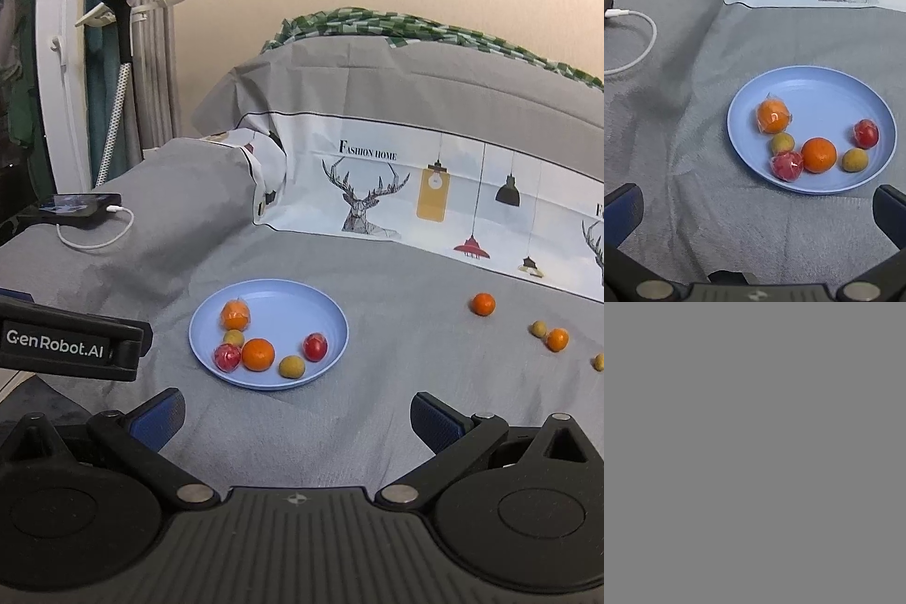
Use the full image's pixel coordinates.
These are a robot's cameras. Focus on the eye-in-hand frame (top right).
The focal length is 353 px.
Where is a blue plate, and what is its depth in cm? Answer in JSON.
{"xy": [832, 89], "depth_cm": 46.1}
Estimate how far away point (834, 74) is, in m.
0.466
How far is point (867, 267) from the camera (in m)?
0.298
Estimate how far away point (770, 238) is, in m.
0.323
